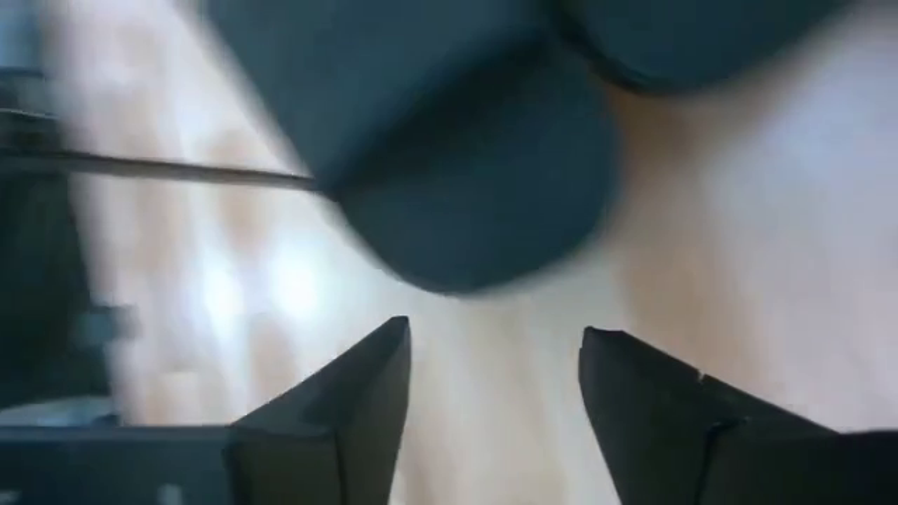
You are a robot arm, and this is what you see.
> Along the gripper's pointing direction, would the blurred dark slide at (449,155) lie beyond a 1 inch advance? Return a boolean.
true
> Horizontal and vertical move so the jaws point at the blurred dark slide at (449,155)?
left 0.4 inches; up 1.4 inches
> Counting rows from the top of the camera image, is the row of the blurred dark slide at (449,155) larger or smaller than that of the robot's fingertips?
smaller
